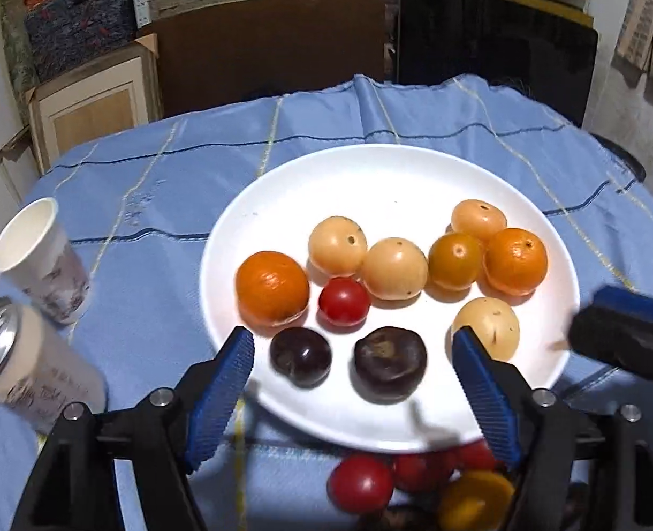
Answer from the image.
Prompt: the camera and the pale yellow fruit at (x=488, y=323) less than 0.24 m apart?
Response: yes

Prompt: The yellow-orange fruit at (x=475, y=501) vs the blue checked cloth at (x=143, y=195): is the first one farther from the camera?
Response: no

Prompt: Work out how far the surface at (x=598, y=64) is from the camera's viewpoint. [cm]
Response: about 92.5 cm

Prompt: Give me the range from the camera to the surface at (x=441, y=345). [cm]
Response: about 18.8 cm

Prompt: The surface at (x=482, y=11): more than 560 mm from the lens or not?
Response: yes

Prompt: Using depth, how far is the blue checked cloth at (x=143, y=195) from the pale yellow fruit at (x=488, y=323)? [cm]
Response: about 34.6 cm

